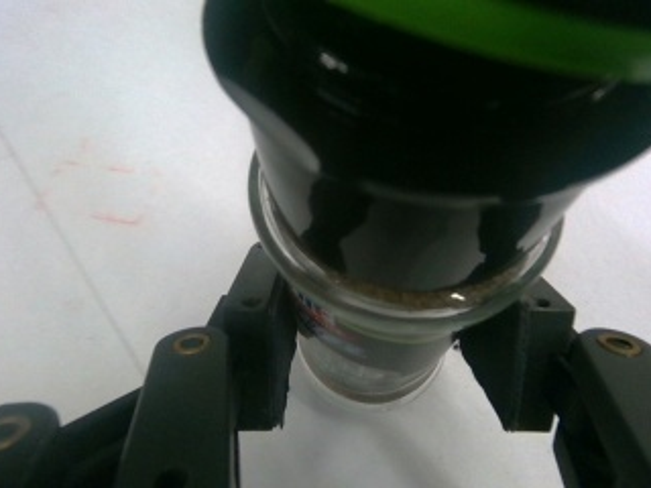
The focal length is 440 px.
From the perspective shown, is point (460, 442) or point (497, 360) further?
point (460, 442)

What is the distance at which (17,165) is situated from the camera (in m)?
0.178

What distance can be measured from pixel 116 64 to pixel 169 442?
0.204 metres

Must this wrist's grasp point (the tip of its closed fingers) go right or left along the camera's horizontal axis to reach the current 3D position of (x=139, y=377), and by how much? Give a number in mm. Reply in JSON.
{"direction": "left", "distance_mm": 69}

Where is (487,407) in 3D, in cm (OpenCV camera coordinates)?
(4.8, 4.9, 13.0)

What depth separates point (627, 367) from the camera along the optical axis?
0.195 feet

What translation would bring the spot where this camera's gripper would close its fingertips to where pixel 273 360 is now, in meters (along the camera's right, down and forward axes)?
(-0.020, 0.013, -0.039)

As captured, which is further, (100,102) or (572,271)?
(100,102)

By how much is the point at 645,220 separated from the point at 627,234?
0.034ft

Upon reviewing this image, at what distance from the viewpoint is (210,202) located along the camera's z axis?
167 mm

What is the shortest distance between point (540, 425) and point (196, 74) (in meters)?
0.191

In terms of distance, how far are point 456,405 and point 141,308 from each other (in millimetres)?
105

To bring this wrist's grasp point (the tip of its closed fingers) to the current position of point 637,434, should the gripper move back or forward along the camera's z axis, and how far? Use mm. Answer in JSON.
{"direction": "back", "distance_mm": 64}

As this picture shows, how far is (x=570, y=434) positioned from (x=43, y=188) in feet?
0.615

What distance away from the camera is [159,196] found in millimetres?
169

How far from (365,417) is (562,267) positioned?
0.279 ft

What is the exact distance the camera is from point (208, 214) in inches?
6.47

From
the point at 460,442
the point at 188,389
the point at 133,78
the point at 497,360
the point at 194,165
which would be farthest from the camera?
the point at 133,78

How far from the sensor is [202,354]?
0.062 m

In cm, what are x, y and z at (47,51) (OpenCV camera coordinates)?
(-13.0, -9.0, 21.0)

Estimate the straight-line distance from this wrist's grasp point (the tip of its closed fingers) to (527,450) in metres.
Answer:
0.071

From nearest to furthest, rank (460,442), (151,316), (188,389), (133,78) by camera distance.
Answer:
(188,389), (460,442), (151,316), (133,78)

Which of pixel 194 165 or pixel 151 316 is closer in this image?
pixel 151 316

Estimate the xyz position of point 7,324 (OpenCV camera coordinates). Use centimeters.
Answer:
(-10.4, 2.6, 14.6)

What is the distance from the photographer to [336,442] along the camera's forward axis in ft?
0.415

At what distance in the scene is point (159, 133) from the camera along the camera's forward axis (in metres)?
0.184

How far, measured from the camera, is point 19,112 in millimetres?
192
